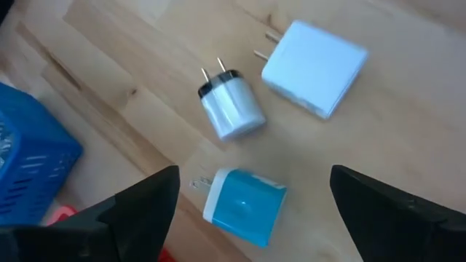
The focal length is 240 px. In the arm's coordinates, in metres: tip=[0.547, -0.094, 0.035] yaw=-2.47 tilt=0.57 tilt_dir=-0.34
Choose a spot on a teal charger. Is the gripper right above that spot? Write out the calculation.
Teal charger: pixel (244, 213)
Where the gripper would land: (273, 171)
Offset right in the image ~ -0.009 m
Offset up in the image ~ -0.020 m
Image right, in the arm's axes = (cos(yaw), sin(yaw)) = (cos(-2.47), sin(-2.47)) = (-0.783, -0.622)
Image up, in the arm's axes = (-sin(yaw), cos(yaw)) = (0.622, -0.783)
Move = offset right * image right + offset up * image up = -0.009 * (-0.783, -0.622) + (-0.020) * (0.622, -0.783) = (-0.005, 0.021) m
Goal = tip + move = (0.547, -0.094) + (-0.005, 0.021) = (0.542, -0.073) m
Length of the move = sqrt((-0.005)**2 + 0.021**2) = 0.022 m
Lined up (within 0.02 m)? 0.022 >= 0.02, so no
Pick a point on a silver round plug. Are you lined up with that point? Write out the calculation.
Silver round plug: pixel (231, 109)
Where the gripper would land: (273, 171)
Offset right in the image ~ -0.017 m
Offset up in the image ~ 0.035 m
Image right, in the arm's axes = (cos(yaw), sin(yaw)) = (cos(-2.47), sin(-2.47)) = (-0.783, -0.622)
Image up, in the arm's axes = (-sin(yaw), cos(yaw)) = (0.622, -0.783)
Move = offset right * image right + offset up * image up = -0.017 * (-0.783, -0.622) + 0.035 * (0.622, -0.783) = (0.035, -0.017) m
Goal = tip + move = (0.547, -0.094) + (0.035, -0.017) = (0.582, -0.111) m
Length of the move = sqrt(0.035**2 + (-0.017)**2) = 0.039 m
Lined up (within 0.02 m)? 0.039 >= 0.02, so no
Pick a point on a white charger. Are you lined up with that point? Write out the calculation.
White charger: pixel (314, 67)
Where the gripper would land: (273, 171)
Offset right in the image ~ 0.028 m
Offset up in the image ~ 0.054 m
Image right, in the arm's axes = (cos(yaw), sin(yaw)) = (cos(-2.47), sin(-2.47)) = (-0.783, -0.622)
Image up, in the arm's axes = (-sin(yaw), cos(yaw)) = (0.622, -0.783)
Move = offset right * image right + offset up * image up = 0.028 * (-0.783, -0.622) + 0.054 * (0.622, -0.783) = (0.012, -0.060) m
Goal = tip + move = (0.547, -0.094) + (0.012, -0.060) = (0.559, -0.154) m
Length of the move = sqrt(0.012**2 + (-0.060)**2) = 0.061 m
Lined up (within 0.02 m)? 0.061 >= 0.02, so no
